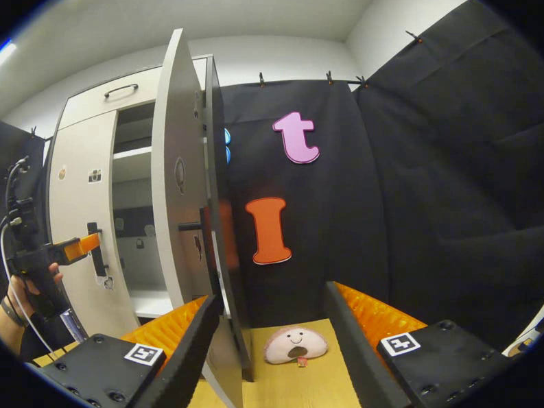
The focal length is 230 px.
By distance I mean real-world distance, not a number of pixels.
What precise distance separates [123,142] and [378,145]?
0.853m

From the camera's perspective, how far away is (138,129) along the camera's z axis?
1.526 feet

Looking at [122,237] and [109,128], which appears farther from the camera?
[122,237]

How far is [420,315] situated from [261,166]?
2.569 ft

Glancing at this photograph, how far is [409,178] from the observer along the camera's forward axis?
60.3 cm

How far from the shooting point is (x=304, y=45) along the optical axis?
1.186 m

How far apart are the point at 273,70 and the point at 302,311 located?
4.644 ft

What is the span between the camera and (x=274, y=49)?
1.166 meters

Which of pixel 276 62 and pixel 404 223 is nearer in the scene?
pixel 404 223

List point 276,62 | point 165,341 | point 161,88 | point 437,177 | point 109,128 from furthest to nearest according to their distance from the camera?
1. point 276,62
2. point 437,177
3. point 109,128
4. point 161,88
5. point 165,341

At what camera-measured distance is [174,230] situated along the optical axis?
16.9 centimetres

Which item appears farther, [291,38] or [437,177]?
[291,38]

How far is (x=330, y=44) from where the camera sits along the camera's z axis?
3.951ft

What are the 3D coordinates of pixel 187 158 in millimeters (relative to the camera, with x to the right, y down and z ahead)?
(-99, -60, 241)

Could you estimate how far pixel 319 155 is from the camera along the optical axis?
2.304 feet

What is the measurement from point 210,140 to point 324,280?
0.576 metres

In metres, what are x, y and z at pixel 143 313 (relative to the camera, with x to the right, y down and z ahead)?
(-0.229, 0.224, 0.299)

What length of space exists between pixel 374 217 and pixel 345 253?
0.552 feet

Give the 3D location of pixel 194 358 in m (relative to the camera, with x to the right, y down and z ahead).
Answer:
(-0.036, 0.085, 0.076)

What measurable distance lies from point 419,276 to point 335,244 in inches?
12.36

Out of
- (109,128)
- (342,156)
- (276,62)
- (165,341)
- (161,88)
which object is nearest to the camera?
(165,341)

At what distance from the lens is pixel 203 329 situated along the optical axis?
0.102 metres

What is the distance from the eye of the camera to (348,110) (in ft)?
2.399
